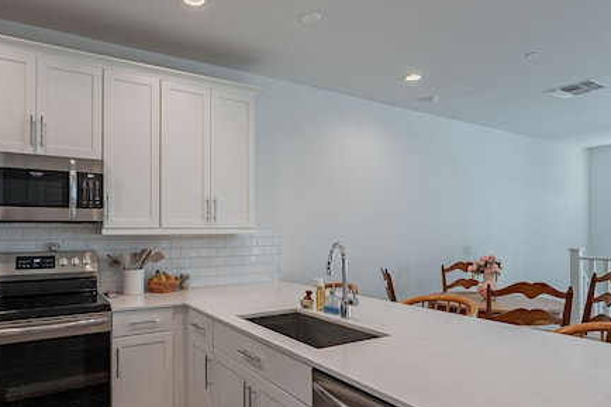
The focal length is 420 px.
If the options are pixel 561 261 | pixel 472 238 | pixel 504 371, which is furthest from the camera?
pixel 561 261

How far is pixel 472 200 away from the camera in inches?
219

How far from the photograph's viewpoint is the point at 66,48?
263cm

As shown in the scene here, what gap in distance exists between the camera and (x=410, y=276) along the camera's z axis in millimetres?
4825

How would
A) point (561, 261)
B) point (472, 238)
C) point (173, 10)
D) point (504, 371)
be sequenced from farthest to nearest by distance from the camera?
point (561, 261) → point (472, 238) → point (173, 10) → point (504, 371)

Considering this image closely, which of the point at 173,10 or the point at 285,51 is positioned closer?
the point at 173,10

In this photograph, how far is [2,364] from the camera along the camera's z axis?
2053mm

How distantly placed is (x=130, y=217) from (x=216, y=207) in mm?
635

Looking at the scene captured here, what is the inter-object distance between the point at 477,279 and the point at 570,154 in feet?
13.0

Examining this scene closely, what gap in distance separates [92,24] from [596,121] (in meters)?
5.84

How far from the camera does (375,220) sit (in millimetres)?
4546

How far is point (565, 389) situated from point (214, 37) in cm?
278

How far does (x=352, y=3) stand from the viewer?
257 cm

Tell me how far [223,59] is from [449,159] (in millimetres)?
3200

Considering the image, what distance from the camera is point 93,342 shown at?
231cm

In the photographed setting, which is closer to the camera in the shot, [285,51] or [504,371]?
[504,371]

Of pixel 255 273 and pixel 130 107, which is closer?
pixel 130 107

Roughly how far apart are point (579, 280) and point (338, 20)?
417cm

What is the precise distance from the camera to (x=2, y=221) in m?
2.29

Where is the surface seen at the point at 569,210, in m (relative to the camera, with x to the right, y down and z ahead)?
(4.16, 0.13, 7.04)

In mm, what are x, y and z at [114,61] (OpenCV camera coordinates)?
(-1254, -928, 2684)

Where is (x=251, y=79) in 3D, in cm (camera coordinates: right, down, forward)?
(-49, -109, 371)

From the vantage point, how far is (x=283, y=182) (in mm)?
3849
